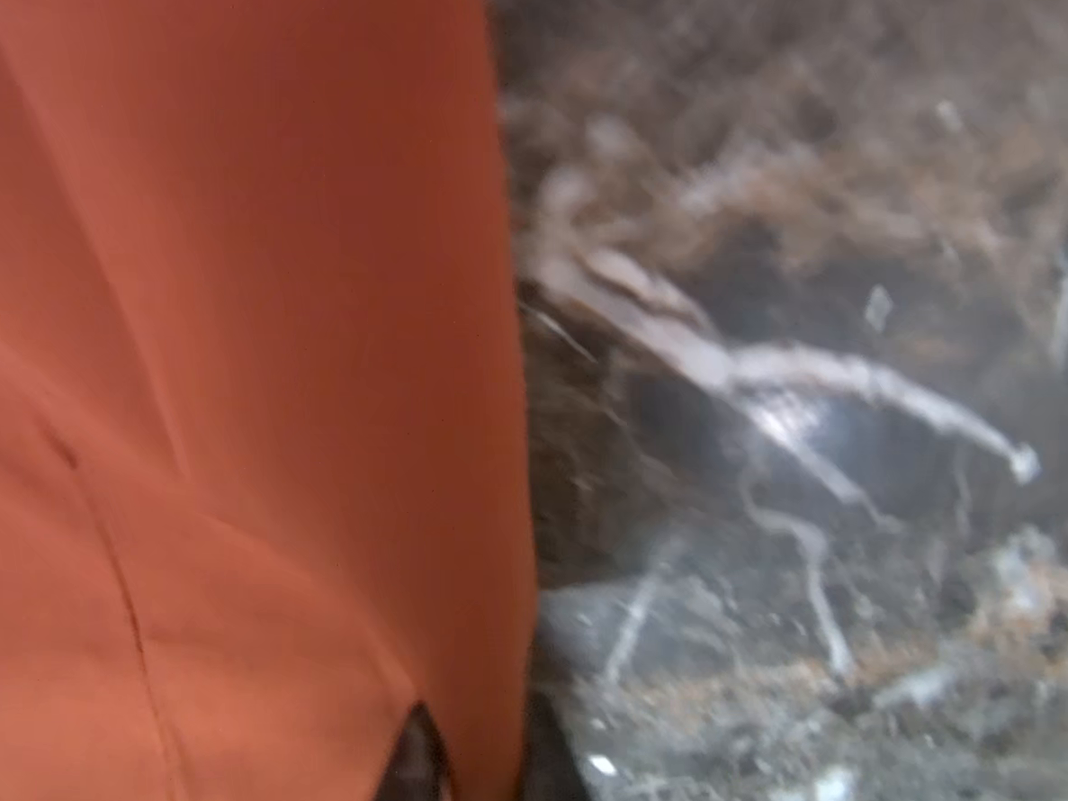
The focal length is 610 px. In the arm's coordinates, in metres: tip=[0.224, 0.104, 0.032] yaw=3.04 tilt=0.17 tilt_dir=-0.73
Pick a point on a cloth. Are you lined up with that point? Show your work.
Cloth: pixel (78, 522)
Spot straight below the gripper: (482, 733)
Offset right in the image ≈ -0.076 m
Offset up in the image ≈ 0.021 m
Image right, in the arm's axes = (cos(yaw), sin(yaw)) = (cos(3.04), sin(3.04)) = (-0.995, 0.101)
Image up, in the arm's axes = (-sin(yaw), cos(yaw)) = (-0.101, -0.995)
Move = offset right * image right + offset up * image up = -0.076 * (-0.995, 0.101) + 0.021 * (-0.101, -0.995) = (0.073, -0.029) m
New position = tip + move = (0.224, 0.104) + (0.073, -0.029) = (0.297, 0.075) m
Distance to move = sqrt(0.073^2 + (-0.029)^2) = 0.079 m
Lined up (within 0.02 m)? 0.079 >= 0.02, so no
